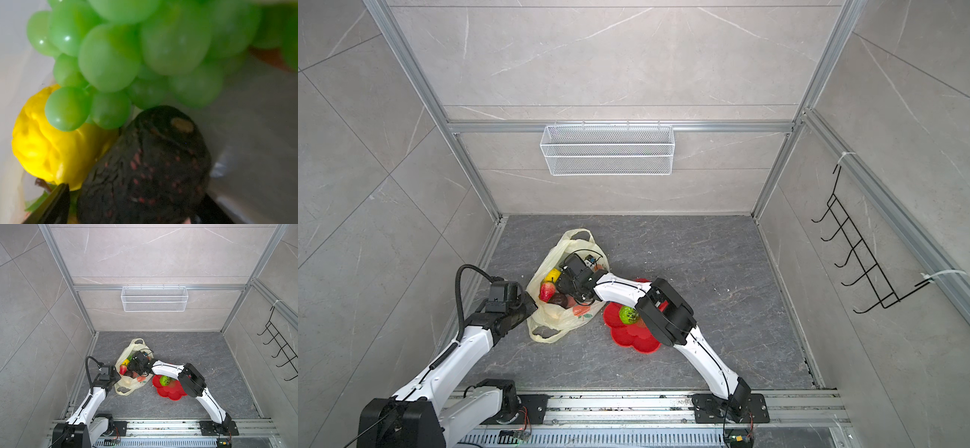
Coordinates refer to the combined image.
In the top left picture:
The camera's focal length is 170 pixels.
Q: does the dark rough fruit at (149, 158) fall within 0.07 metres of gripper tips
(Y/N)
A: Y
